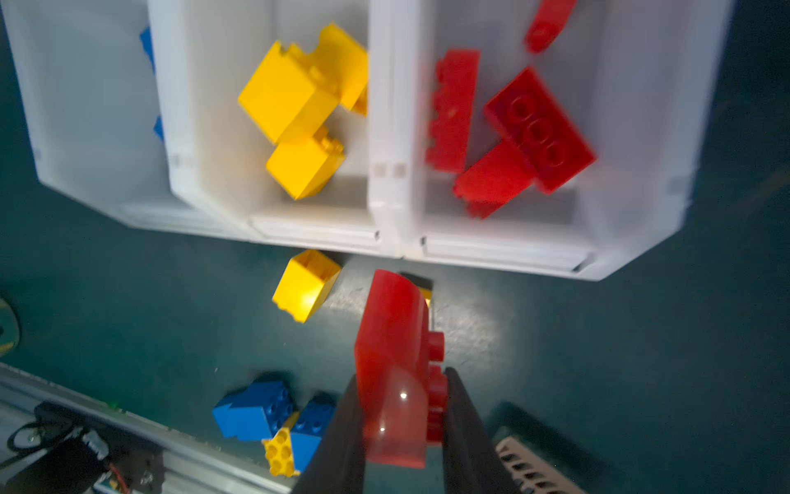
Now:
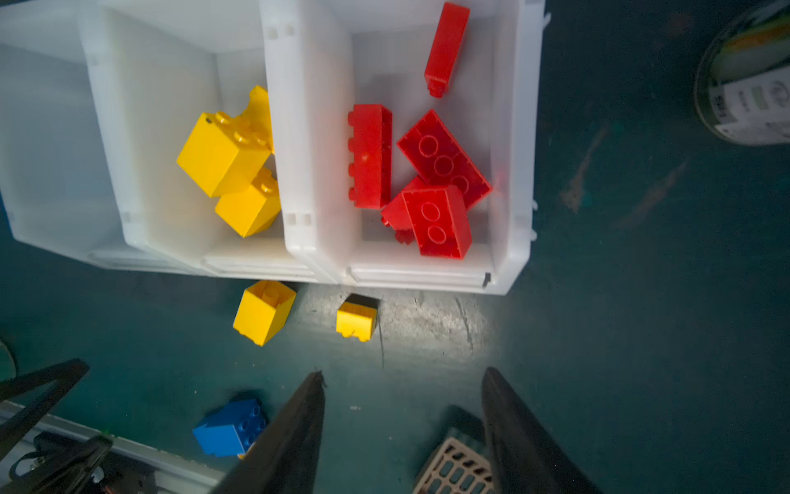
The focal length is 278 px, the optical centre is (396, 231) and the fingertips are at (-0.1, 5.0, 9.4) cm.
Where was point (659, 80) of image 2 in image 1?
out of view
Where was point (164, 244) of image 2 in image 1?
[213, 196]
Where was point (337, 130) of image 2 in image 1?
[426, 78]
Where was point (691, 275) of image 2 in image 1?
out of view
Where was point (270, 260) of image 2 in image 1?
[326, 225]
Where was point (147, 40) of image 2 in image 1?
out of view
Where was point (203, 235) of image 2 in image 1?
[251, 193]
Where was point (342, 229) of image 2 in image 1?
[419, 192]
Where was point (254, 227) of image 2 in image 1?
[309, 188]
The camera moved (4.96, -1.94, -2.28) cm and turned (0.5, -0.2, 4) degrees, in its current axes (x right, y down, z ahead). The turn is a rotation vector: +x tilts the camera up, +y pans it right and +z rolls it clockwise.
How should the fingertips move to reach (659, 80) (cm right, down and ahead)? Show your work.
In image 1: out of view, so can't triangulate
Depth ≈ 17.2 cm
Right of the camera ≈ 16.4 cm
Down from the camera ≈ -8.7 cm
Offset = (right, down, depth) − fingertips = (16.4, -8.7, 17.2) − (-0.1, 5.0, 9.4) = (16.5, -13.7, 7.8) cm
Would closing now pinch that exact spot? no
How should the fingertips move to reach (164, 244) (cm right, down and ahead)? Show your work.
In image 1: (213, 196)
Lens distortion: small
Corrected for the turn = (213, 196) rotated by (-0.5, 0.2, -4) degrees = (213, 211)
Parallax in x = 213 − 164 = 49 px
Pixels from centre = 213 − 396 = -183 px
Depth = (focal length × move right − pixels from centre × move ahead) ÷ parallax = (278 × 4.96 − (-183) × (-2.28)) ÷ 49 = (1378.88 − 417.24) ÷ 49 = 961.64 ÷ 49 = 19.6 cm
Right of the camera = (x − centre x) × depth ÷ focal length = (164 − 396) × 19.6 ÷ 278 = -16.4 cm
Down from the camera = (y − centre y) × depth ÷ focal length = (244 − 231) × 19.6 ÷ 278 = 0.9 cm
Offset = (right, down, depth) − fingertips = (-16.4, 0.9, 19.6) − (-0.1, 5.0, 9.4) = (-16.3, -4.1, 10.2) cm
Would closing now pinch that exact spot? no
